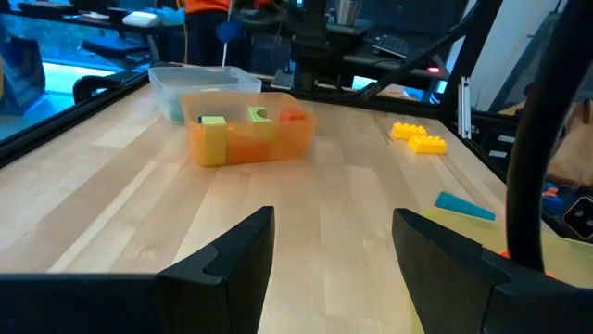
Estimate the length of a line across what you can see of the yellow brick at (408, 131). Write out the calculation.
True span ≈ 6.7 cm
Edge pixels: (392, 130), (426, 133)
Apparent span = sqrt((426 - 392)^2 + (133 - 130)^2) = 34 px
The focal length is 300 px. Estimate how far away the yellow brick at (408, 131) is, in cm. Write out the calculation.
Depth = focal length * true span / apparent span = 300 * 6.7 / 34 = 59.1 cm
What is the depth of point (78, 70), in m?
3.221
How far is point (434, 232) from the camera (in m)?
0.084
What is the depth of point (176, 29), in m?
2.132
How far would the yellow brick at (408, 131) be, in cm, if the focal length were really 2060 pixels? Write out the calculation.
Depth = focal length * true span / apparent span = 2060 * 6.7 / 34 = 405.9 cm
